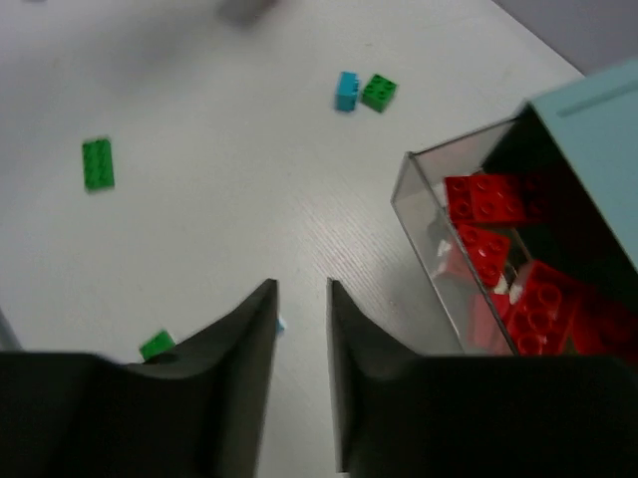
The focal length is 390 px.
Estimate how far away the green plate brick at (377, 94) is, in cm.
44.9
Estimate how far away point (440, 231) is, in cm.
20.3
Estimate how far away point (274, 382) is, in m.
0.392
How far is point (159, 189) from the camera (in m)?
0.453
